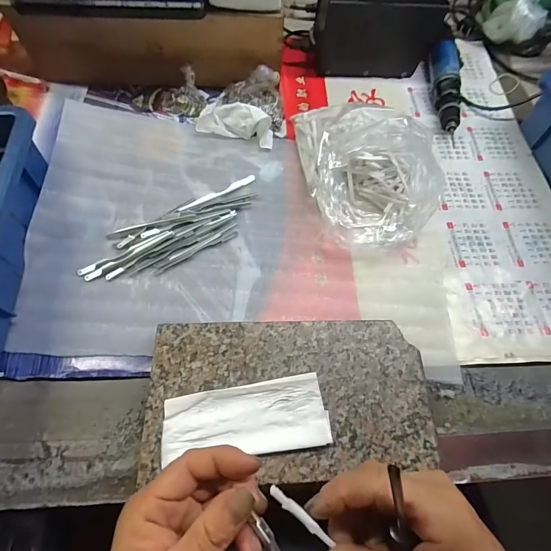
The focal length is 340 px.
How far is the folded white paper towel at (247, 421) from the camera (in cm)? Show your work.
Edge pixels: (161, 439), (328, 410)
Actual span ≈ 13.9 cm
Apparent span = sqrt((328 - 161)^2 + (439 - 410)^2) = 169 px
Depth = focal length * actual span / apparent span = 340 * 13.9 / 169 = 28.0 cm
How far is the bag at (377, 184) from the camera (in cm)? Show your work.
Edge pixels: (304, 175), (443, 175)
Actual span ≈ 16.4 cm
Apparent span = 443 - 304 = 139 px
Depth = focal length * actual span / apparent span = 340 * 16.4 / 139 = 40.1 cm
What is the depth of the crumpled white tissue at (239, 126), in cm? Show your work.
Edge pixels: (196, 119), (272, 139)
Actual span ≈ 10.3 cm
Apparent span = sqrt((272 - 196)^2 + (139 - 119)^2) = 79 px
Depth = focal length * actual span / apparent span = 340 * 10.3 / 79 = 44.3 cm
